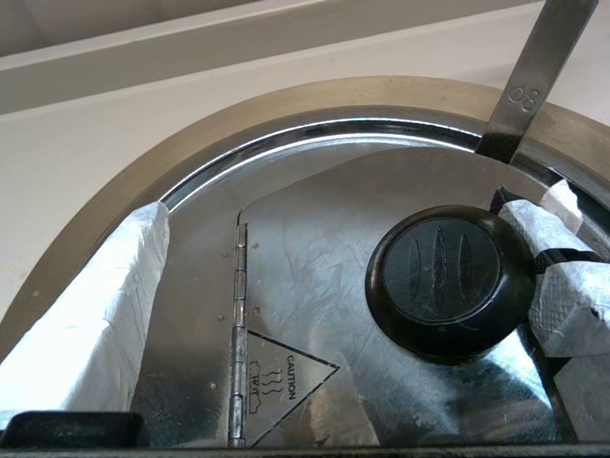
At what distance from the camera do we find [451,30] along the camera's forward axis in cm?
25.2

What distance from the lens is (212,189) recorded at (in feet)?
0.636

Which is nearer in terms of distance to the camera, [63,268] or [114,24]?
[63,268]

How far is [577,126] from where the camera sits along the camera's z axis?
19.1 cm

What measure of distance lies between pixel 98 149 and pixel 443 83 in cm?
19.5

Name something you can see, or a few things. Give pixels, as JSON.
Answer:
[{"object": "black knob", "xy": [446, 279]}, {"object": "lid", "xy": [307, 266]}]

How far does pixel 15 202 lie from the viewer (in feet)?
0.706

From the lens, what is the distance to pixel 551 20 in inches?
5.22

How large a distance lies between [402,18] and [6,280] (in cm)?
26.0

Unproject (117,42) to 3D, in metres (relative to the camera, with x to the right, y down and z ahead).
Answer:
(-0.112, -0.110, 0.239)

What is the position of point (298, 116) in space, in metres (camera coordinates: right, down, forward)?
(-0.003, -0.058, 0.213)

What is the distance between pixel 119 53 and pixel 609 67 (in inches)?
10.83

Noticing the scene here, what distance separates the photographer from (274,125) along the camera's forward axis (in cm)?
21.2

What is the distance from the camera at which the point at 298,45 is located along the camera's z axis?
0.829 ft

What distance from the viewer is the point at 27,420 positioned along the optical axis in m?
0.056

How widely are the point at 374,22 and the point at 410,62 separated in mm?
35

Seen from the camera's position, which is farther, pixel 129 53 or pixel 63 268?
pixel 129 53
